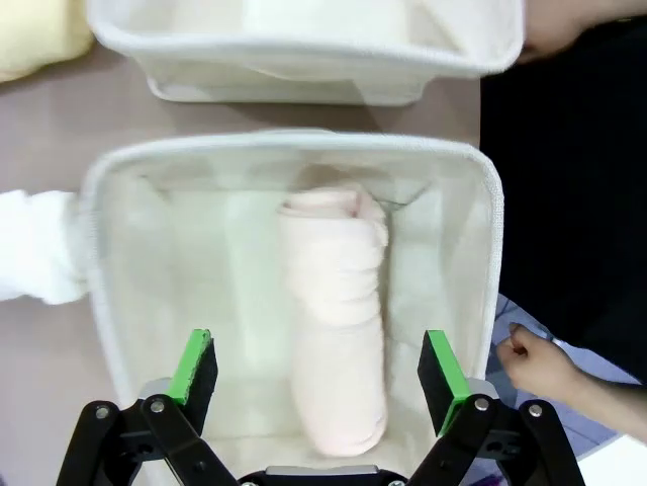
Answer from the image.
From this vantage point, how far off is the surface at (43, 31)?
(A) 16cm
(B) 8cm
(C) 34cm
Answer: (A)
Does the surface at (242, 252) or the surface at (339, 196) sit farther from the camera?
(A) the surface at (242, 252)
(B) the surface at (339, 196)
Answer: (A)
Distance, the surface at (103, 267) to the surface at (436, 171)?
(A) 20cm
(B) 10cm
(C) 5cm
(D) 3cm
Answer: (A)
